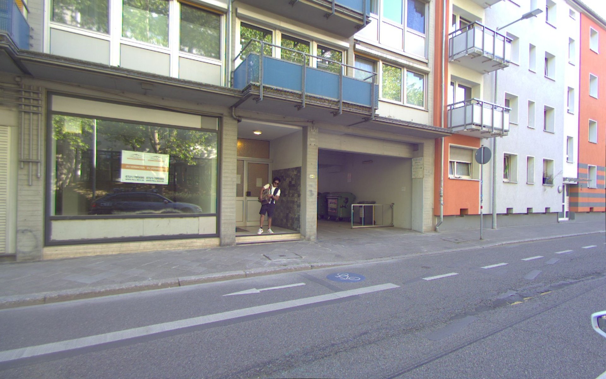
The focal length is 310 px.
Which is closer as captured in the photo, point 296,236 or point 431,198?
point 296,236

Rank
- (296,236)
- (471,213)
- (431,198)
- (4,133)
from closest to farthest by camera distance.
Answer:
(4,133) < (296,236) < (431,198) < (471,213)

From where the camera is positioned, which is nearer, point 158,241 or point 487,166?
point 158,241

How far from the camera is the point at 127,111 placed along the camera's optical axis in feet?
23.4

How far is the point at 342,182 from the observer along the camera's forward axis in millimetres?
16693

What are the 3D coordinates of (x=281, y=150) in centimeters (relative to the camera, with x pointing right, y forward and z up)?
(-85, 1083, 137)

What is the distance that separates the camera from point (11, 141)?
6142 mm

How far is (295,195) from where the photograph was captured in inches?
386

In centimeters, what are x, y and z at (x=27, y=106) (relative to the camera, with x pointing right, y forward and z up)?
(-552, 617, 163)

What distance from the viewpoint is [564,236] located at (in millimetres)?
12040

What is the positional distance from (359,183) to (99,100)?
448 inches

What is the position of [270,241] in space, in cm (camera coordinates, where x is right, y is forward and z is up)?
(-97, 873, -135)

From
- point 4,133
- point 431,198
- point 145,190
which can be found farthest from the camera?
point 145,190

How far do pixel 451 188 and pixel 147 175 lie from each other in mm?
11196

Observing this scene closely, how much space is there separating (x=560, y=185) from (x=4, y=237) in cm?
2488

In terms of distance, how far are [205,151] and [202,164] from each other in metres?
0.50

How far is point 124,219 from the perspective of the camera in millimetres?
7149

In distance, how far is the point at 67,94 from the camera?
654 cm

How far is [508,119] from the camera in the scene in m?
15.4

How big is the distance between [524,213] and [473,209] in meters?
4.79

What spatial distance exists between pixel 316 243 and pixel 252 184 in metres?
3.78

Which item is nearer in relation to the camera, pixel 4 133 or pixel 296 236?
pixel 4 133

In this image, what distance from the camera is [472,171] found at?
13.8 metres
